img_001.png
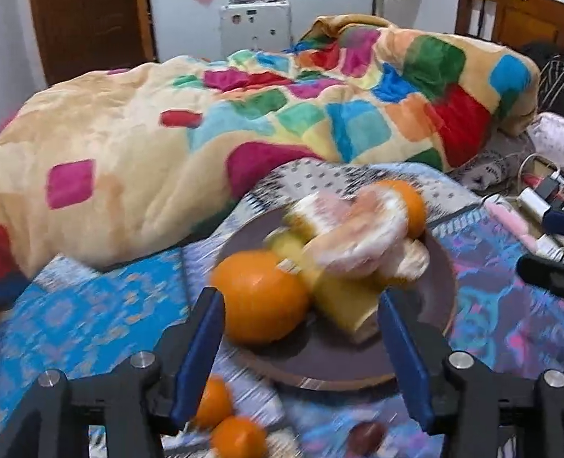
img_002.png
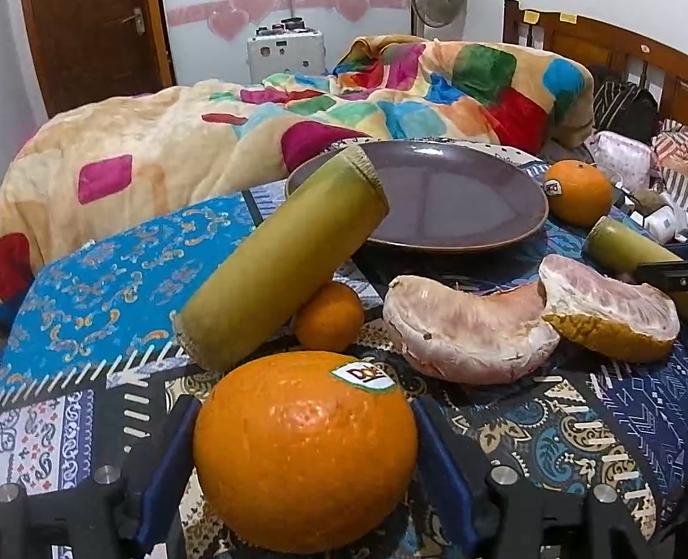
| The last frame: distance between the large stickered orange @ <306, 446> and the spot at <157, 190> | 460 millimetres. |
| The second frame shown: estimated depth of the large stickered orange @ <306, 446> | 76 millimetres. |
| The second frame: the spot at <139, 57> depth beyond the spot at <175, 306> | 1670 millimetres. |
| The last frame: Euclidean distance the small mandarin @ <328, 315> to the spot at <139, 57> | 2632 millimetres. |
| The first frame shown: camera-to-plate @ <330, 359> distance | 213 millimetres. |
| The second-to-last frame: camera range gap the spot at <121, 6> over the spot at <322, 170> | 1380 millimetres. |
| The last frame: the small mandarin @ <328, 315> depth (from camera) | 156 millimetres. |
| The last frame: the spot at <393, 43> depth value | 980 millimetres. |
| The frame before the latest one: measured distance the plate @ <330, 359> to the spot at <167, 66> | 900 millimetres. |
